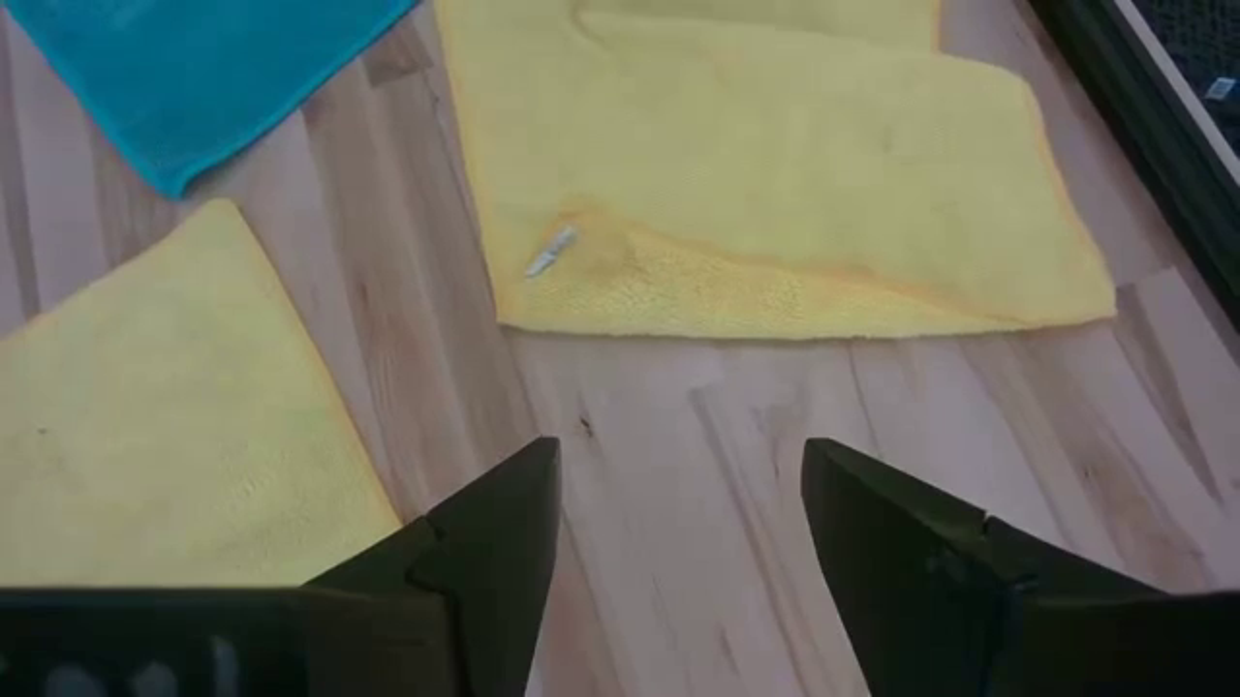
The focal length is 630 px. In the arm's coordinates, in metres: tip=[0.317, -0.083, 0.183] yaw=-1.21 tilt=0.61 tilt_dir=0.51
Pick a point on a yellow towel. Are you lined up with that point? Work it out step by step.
Yellow towel: pixel (795, 181)
Going straight down, the gripper lands at: (687, 492)
Offset right in the picture ≈ 0.061 m
Offset up in the picture ≈ 0.158 m
Picture right, in the arm's axes = (cos(yaw), sin(yaw)) = (cos(-1.21), sin(-1.21)) = (0.353, -0.936)
Picture up, in the arm's axes = (-sin(yaw), cos(yaw)) = (0.936, 0.353)
Move = offset right × picture right + offset up × picture up = 0.061 × (0.353, -0.936) + 0.158 × (0.936, 0.353) = (0.169, -0.001) m
Target = tip + move = (0.317, -0.083) + (0.169, -0.001) = (0.486, -0.084) m
Length of the move = √(0.169² + (-0.001)²) = 0.169 m
Lined up (within 0.02 m)? 0.169 ≥ 0.02, so no
